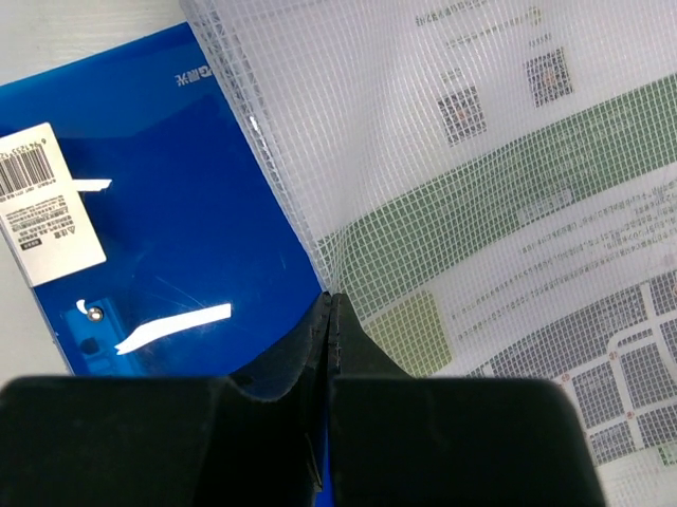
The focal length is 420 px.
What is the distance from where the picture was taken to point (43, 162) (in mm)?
198

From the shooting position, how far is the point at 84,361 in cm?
21.6

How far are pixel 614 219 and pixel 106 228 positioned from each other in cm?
25.4

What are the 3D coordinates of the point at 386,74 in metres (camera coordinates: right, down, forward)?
(0.018, -0.079, 0.185)

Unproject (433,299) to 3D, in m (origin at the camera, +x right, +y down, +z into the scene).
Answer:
(0.041, 0.023, 0.197)

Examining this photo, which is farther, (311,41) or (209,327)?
(209,327)

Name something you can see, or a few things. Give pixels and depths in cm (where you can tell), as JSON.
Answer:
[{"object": "mesh pouch", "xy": [476, 158]}, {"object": "blue folder", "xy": [159, 243], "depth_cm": 20.9}, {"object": "barcode label", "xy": [54, 202], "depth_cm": 20.0}]

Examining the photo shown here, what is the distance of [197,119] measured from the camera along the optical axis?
0.200 m

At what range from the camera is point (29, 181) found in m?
0.198

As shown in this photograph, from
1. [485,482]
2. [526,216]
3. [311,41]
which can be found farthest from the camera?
[526,216]

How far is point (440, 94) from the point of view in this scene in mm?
188

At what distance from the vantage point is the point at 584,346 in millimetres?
214

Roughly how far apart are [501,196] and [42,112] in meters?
0.224

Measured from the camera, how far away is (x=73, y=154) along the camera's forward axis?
0.199 m

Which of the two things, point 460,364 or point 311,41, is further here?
point 460,364

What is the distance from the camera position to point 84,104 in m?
0.197

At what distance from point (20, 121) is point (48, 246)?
0.199 ft

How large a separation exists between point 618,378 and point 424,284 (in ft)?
0.396
